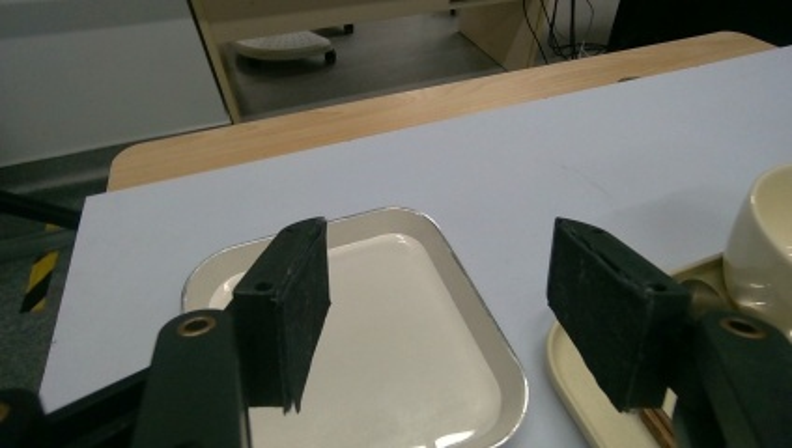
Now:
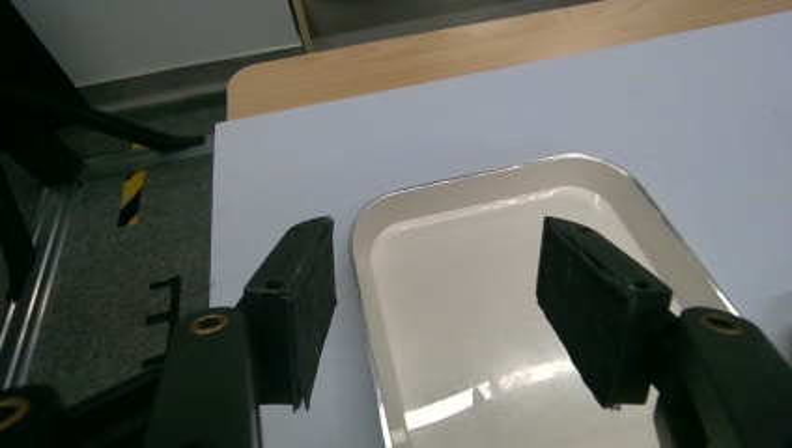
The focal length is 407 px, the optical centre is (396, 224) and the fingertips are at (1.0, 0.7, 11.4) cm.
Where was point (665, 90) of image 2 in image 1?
[481, 153]
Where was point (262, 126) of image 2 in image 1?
[132, 196]
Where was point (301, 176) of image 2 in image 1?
[159, 240]
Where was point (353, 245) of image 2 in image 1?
[186, 298]
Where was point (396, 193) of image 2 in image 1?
[235, 247]
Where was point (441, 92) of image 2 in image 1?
[298, 161]
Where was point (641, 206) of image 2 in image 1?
[439, 245]
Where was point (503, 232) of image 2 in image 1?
[342, 274]
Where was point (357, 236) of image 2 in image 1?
[192, 289]
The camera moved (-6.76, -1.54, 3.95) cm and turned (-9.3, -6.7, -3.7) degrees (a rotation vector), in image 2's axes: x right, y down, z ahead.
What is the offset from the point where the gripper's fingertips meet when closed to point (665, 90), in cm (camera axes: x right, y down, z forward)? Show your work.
Same point in image 1: (481, 153)
Lens distortion: small
With the camera's turn undone = (481, 153) rotated by (9.3, 6.7, 3.7) degrees = (544, 86)
Disparity in x = 544 - 665 = -121 px
Pixels from centre = 544 - 396 = 148 px
Depth = (focal length * move right - pixels from centre * move ahead) / disparity = (407 * (-6.76) - 148 * 3.95) / (-121) = (-2751.32 - 584.6) / (-121) = -3335.92 / (-121) = 27.6 cm
Right of the camera: about 18.5 cm
Down from the camera: about -9.2 cm
From the fingertips = (right, down, depth) - fingertips = (18.5, -9.2, 27.6) - (1.0, 0.7, 11.4) = (17.5, -9.9, 16.2) cm
Between the fingers? no
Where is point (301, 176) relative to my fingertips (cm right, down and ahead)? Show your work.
Same point in image 1: (159, 240)
Lens distortion: small
With the camera's turn undone = (159, 240) rotated by (9.3, 6.7, 3.7) degrees = (219, 161)
Disparity in x = 219 - 301 = -82 px
Pixels from centre = 219 - 396 = -177 px
Depth = (focal length * move right - pixels from centre * move ahead) / disparity = (407 * (-6.76) - (-177) * 3.95) / (-82) = (-2751.32 - (-699.15)) / (-82) = -2052.17 / (-82) = 25.0 cm
Right of the camera = (x - centre x) * depth / focal length = (301 - 396) * 25.0 / 407 = -5.8 cm
Down from the camera = (y - centre y) * depth / focal length = (176 - 224) * 25.0 / 407 = -2.9 cm
From the fingertips = (right, down, depth) - fingertips = (-5.8, -2.9, 25.0) - (1.0, 0.7, 11.4) = (-6.8, -3.6, 13.6) cm
Between the fingers? no
